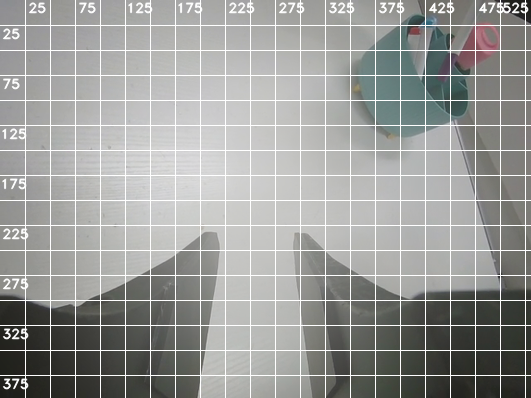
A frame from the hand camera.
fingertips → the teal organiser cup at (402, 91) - 13.6 inches
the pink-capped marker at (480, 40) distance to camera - 14.6 inches
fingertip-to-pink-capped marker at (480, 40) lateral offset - Right: 9.9 inches
